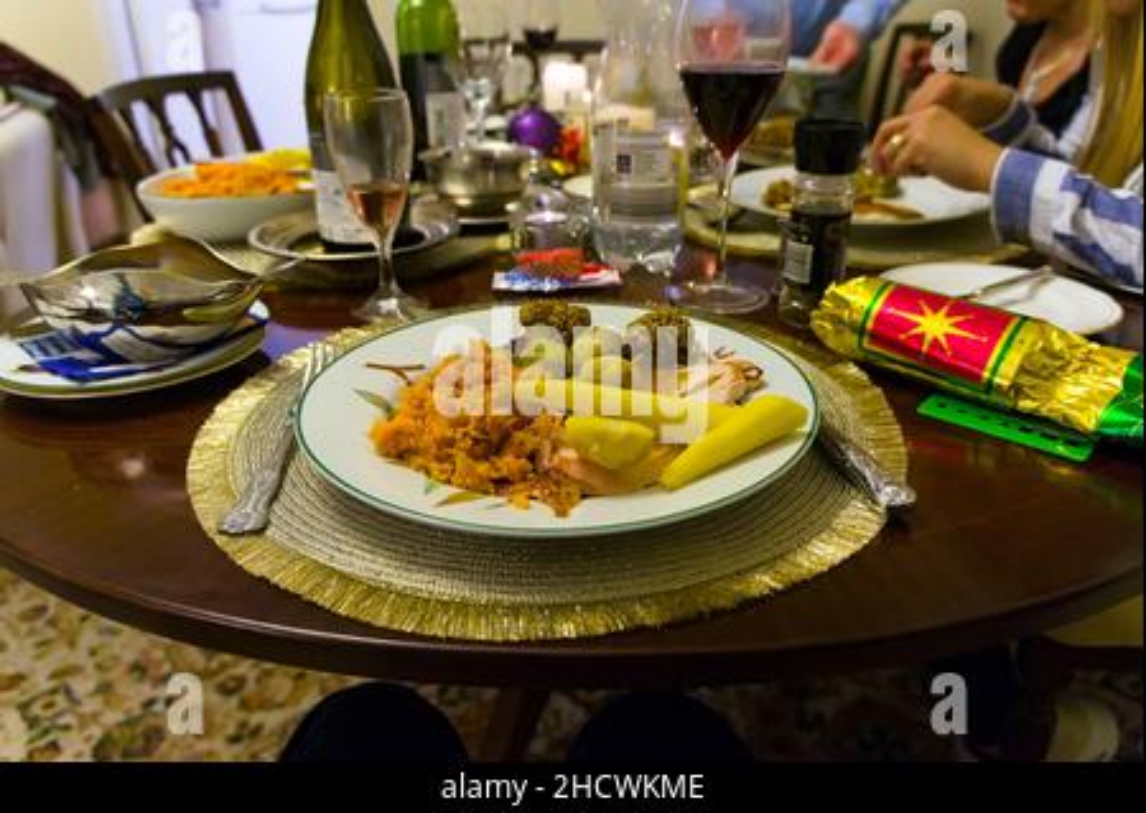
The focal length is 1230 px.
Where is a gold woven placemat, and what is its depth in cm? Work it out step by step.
Position in the image: (536, 569)
Edges: (205, 528), (877, 533)
Size in pixels = sqrt((877 - 205)**2 + (533 - 528)**2) = 672 px
True size ~ 34.4 cm
Distance from the camera = focal length * true size / size in pixels = 1230 * 34.4 / 672 = 63.0 cm
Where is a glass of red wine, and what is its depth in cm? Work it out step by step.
Position in the image: (375, 179)
Edges: (365, 90), (393, 317)
Size in pixels = sqrt((393 - 365)**2 + (317 - 90)**2) = 229 px
True size ~ 16.9 cm
Distance from the camera = focal length * true size / size in pixels = 1230 * 16.9 / 229 = 90.8 cm
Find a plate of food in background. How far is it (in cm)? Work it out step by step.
Position in the image: (869, 200)
Edges: (734, 189), (989, 207)
Size in pixels = sqrt((989 - 734)**2 + (207 - 189)**2) = 256 px
True size ~ 23.6 cm
Distance from the camera = focal length * true size / size in pixels = 1230 * 23.6 / 256 = 113.4 cm
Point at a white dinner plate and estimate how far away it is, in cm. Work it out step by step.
Position in the image: (490, 516)
Edges: (296, 429), (806, 449)
Size in pixels = sqrt((806 - 296)**2 + (449 - 429)**2) = 510 px
True size ~ 27.0 cm
Distance from the camera = focal length * true size / size in pixels = 1230 * 27.0 / 510 = 65.1 cm
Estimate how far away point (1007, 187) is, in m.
0.962
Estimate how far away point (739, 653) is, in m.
0.576
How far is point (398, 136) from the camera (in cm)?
91.4
